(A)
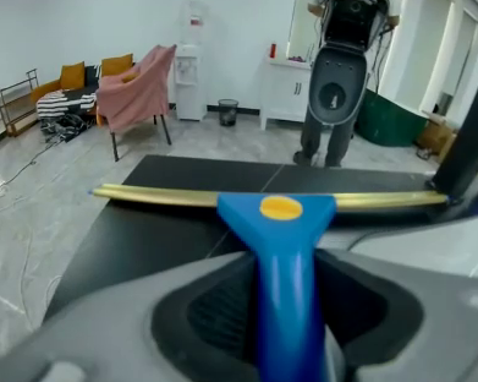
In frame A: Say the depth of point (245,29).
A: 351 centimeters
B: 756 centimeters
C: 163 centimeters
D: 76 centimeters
C
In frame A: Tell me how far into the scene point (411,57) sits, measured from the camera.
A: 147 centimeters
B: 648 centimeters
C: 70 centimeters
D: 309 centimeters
A
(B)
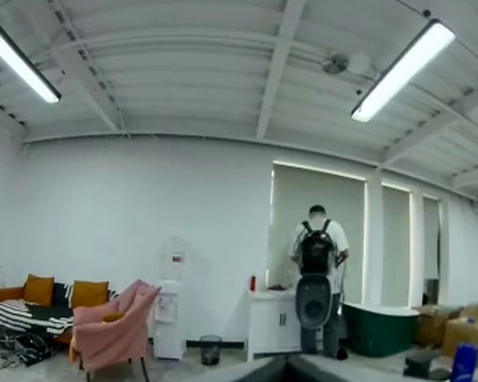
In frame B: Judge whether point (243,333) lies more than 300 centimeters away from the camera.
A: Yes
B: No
B
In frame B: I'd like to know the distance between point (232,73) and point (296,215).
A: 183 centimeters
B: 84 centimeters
A
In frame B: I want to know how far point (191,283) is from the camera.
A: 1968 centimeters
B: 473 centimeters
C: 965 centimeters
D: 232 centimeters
D
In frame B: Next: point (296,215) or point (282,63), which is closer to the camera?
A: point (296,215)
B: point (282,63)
B
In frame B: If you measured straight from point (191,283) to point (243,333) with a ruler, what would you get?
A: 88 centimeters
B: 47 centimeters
A
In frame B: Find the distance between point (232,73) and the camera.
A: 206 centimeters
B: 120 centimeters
A
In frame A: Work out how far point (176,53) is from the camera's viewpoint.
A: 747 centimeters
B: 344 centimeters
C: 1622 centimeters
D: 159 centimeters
D
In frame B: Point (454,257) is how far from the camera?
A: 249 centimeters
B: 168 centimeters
A
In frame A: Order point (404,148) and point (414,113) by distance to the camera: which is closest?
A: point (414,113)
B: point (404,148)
A
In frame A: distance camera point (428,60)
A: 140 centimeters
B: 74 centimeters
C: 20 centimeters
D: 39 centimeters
A
